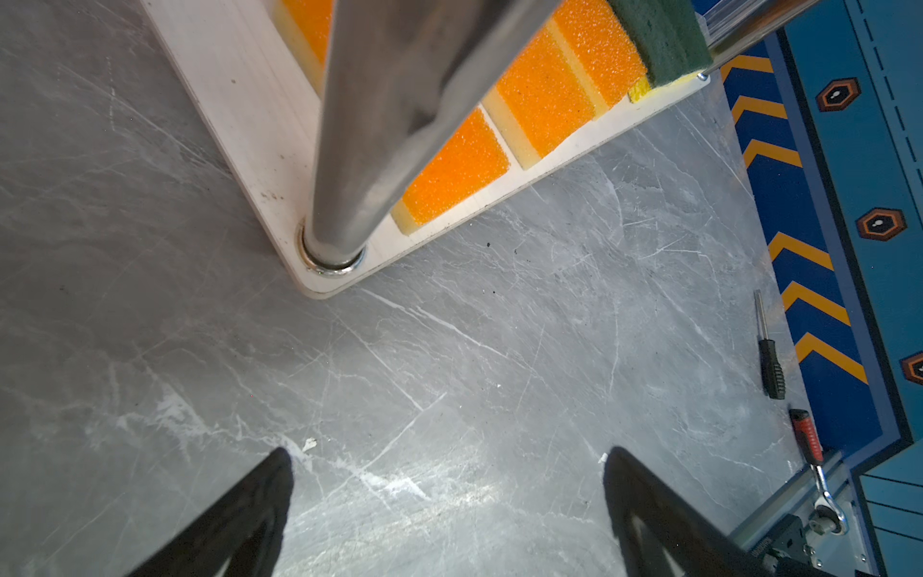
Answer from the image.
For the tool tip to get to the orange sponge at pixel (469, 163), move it 0.01 meters right, 0.06 meters up and 0.12 meters forward.
